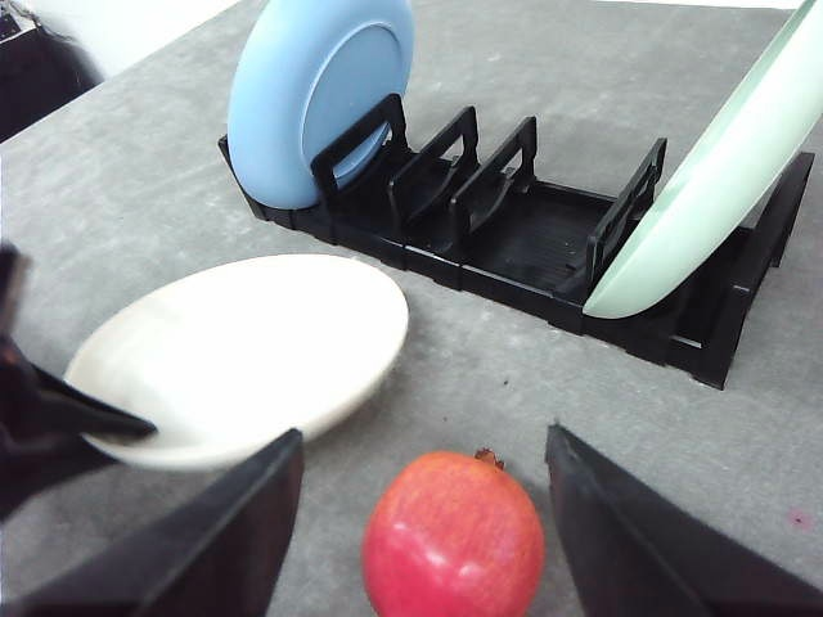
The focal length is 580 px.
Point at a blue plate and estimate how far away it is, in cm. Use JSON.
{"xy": [322, 95], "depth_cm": 39.4}
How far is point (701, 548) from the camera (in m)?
0.078
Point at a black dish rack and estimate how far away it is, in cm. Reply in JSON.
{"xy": [515, 225], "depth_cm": 43.9}
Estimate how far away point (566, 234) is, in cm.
42.1
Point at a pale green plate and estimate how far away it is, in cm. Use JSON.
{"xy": [720, 194], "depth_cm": 22.4}
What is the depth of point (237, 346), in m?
0.371
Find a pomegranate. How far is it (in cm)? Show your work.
Location: (454, 537)
Opposite edges: (365, 532), (543, 532)
Span in pixels = 543 - 365 = 178 px
Real span ≈ 7.5 cm
Distance = focal length · real span / span in pixels = 580 · 7.5 / 178 = 24.4 cm
